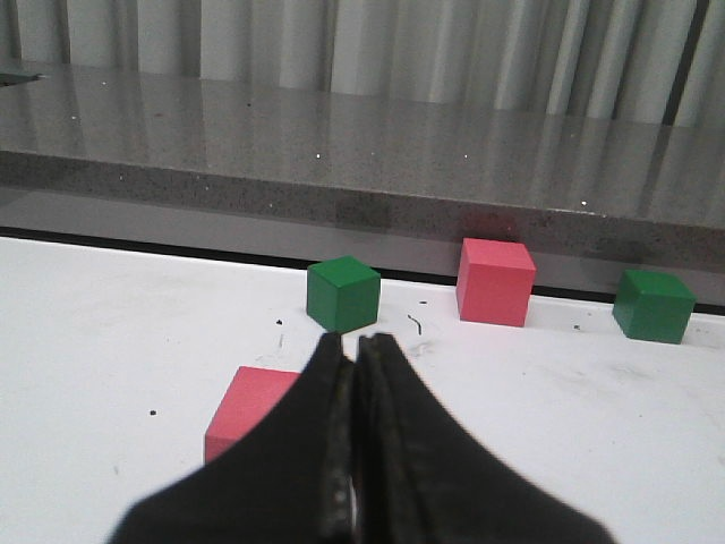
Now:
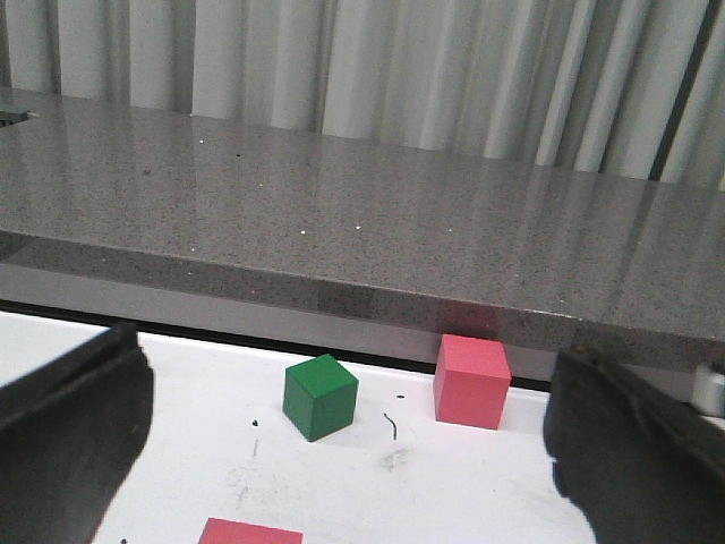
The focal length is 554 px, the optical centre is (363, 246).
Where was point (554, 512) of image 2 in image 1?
[586, 390]
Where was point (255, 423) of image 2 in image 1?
[279, 322]
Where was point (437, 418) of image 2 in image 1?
[462, 318]
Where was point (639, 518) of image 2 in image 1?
on the gripper
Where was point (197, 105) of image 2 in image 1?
[205, 72]
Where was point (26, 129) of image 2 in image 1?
[36, 86]
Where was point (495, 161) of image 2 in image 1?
[506, 111]
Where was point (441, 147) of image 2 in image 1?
[450, 101]
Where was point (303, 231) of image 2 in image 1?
[317, 155]
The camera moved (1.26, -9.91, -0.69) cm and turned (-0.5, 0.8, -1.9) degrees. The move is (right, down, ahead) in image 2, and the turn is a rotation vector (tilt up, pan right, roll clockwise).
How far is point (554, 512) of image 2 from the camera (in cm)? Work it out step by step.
In image 1: (586, 390)
Lens distortion: small
Without the rotation = (586, 390) rotated by (0.5, -0.8, 1.9) degrees = (572, 391)
Parallax in y = 391 − 512 = -121 px
Pixels from centre = 391 − 246 = 145 px
Depth = (focal length × move down − pixels from centre × move ahead) / parallax = (554 × (-9.91) − 145 × (-0.69)) / (-121) = (-5490.14 − (-100.05)) / (-121) = -5390.09 / (-121) = 44.5 cm
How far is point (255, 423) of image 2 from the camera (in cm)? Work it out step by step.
In image 1: (279, 322)
Lens distortion: small
Without the rotation = (279, 322) rotated by (0.5, -0.8, 1.9) degrees = (269, 314)
Parallax in y = 314 − 423 = -109 px
Pixels from centre = 314 − 246 = 68 px
Depth = (focal length × move down − pixels from centre × move ahead) / parallax = (554 × (-9.91) − 68 × (-0.69)) / (-109) = (-5490.14 − (-46.92)) / (-109) = -5443.22 / (-109) = 49.9 cm
